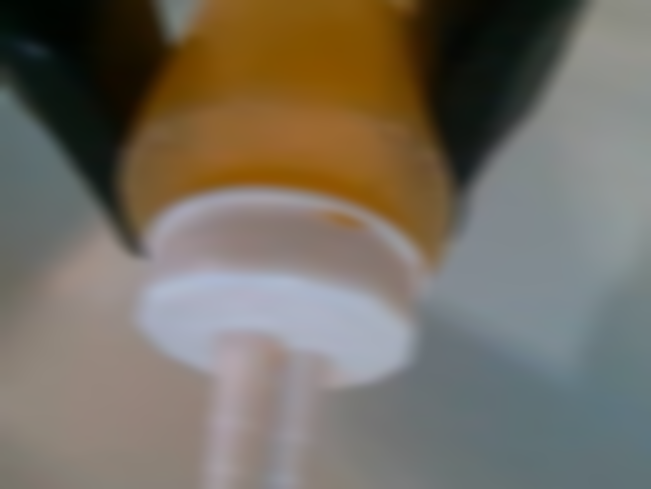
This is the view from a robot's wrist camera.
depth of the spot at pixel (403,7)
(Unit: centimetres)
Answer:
About 7.1 centimeters
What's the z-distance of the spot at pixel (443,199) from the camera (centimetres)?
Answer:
About 6.1 centimeters
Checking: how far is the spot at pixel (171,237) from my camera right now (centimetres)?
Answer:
About 6.1 centimeters
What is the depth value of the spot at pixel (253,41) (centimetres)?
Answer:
About 6.1 centimeters
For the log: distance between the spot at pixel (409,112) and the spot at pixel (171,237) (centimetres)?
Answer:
About 3.4 centimeters
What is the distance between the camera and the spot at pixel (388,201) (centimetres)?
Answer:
About 6.0 centimeters
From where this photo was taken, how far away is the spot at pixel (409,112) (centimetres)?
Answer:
About 5.8 centimeters
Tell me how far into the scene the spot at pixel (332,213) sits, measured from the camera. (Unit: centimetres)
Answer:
About 5.9 centimeters
